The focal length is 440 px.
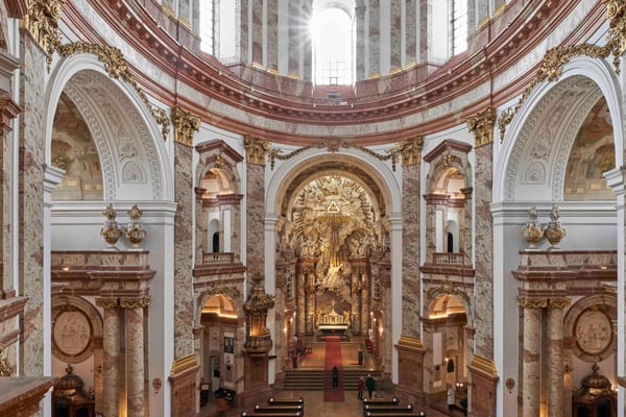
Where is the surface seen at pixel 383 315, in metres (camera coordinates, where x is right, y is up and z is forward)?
(3.40, -5.17, 20.66)

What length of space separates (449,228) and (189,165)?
11340 millimetres

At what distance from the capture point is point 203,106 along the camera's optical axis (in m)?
16.9

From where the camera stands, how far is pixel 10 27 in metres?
8.09

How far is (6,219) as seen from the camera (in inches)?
294

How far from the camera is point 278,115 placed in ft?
64.7

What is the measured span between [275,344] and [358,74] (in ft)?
42.1

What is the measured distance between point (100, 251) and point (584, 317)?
15.7 metres

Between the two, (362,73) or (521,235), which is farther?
(362,73)

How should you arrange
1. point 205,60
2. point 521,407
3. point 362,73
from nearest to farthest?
point 521,407 < point 205,60 < point 362,73

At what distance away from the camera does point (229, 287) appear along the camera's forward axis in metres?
17.5

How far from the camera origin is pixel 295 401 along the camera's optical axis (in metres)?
16.3

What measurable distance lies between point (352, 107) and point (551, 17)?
918 cm

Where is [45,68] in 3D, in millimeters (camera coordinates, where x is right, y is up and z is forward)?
(-5267, 2711, 9414)

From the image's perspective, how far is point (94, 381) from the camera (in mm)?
14771

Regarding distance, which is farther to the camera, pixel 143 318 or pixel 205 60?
pixel 205 60

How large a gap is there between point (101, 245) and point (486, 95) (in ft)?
44.8

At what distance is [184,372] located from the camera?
14518 mm

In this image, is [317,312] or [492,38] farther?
[317,312]

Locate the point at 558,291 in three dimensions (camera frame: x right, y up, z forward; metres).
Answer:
(7.50, -2.55, 12.95)

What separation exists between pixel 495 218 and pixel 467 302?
340cm

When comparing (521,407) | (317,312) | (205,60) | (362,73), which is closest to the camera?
(521,407)

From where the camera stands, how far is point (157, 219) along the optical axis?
14292mm
